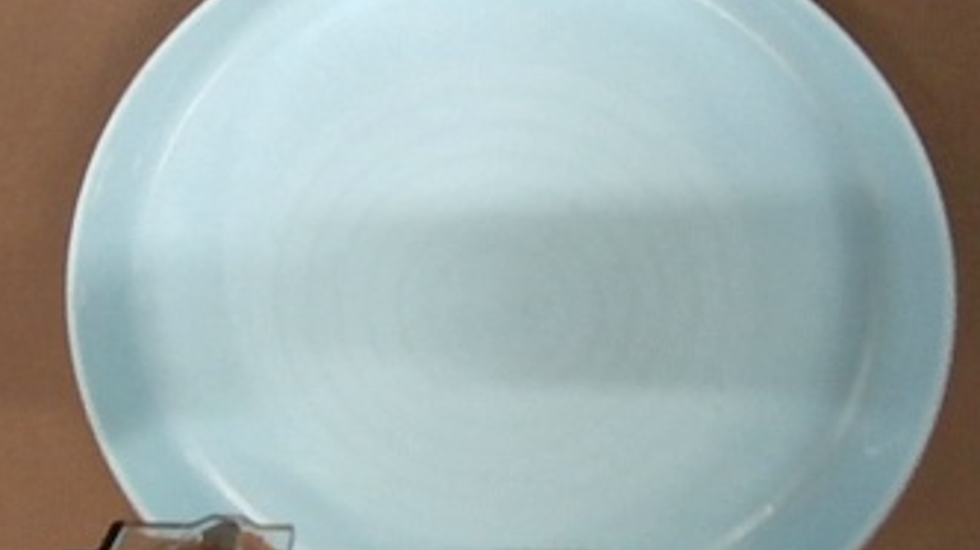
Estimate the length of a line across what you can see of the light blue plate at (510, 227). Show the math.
Actual size ~ 17.9 cm
Edge pixels: (102, 143), (949, 348)
Size in the image = sqrt((949 - 102)**2 + (348 - 143)**2) = 871 px
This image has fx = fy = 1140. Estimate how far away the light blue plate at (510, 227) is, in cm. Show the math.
Distance from the camera = focal length * actual size / size in the image = 1140 * 17.9 / 871 = 23.4 cm
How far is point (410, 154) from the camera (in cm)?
24.0
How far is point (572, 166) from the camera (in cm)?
23.8
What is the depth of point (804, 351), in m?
0.25
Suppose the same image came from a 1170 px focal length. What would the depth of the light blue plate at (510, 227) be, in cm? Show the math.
Distance from the camera = focal length * actual size / size in the image = 1170 * 17.9 / 871 = 24.0 cm
